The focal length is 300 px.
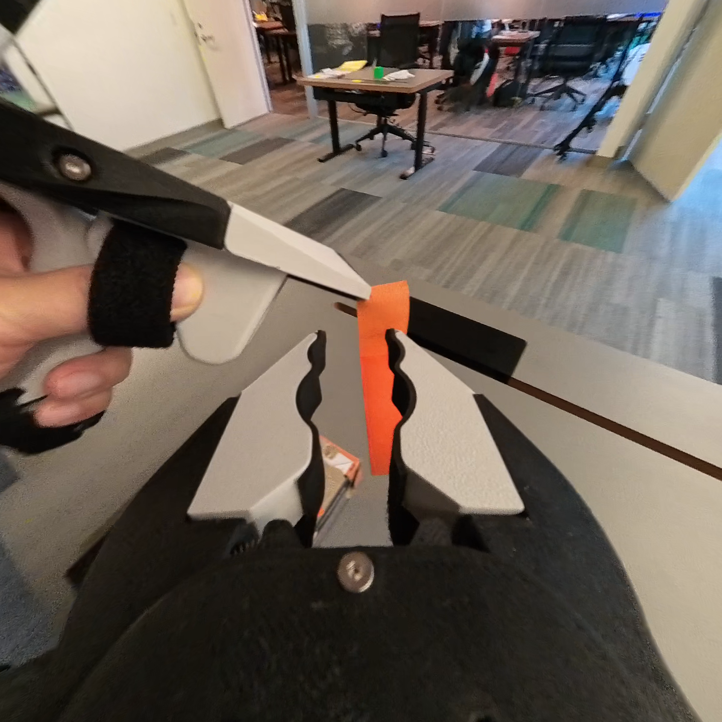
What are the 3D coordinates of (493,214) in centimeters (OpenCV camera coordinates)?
(104.6, -115.6, 239.8)

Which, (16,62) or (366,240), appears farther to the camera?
(16,62)

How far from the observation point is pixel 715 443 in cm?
42.6

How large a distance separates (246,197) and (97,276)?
3.338m

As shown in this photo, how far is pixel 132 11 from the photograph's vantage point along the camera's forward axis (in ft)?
10.584

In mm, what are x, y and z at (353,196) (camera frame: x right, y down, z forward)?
(-70, -1493, 2750)

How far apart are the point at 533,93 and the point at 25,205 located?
598.9cm

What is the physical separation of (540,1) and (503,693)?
14.332 ft

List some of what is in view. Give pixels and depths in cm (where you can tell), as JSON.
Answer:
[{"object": "orange tape strip", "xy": [381, 375]}, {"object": "desk", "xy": [375, 84], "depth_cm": 247.8}]

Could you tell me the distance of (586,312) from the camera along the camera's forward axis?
5.435 ft

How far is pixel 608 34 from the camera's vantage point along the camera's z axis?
3.373 metres

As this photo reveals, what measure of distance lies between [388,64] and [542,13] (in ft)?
4.538

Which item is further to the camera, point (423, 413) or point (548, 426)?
point (548, 426)

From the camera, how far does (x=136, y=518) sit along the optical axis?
0.203 feet

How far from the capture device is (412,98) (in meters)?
3.112

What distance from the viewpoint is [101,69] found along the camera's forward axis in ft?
10.520

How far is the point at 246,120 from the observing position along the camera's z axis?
14.814 ft

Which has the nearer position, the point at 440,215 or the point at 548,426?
the point at 548,426
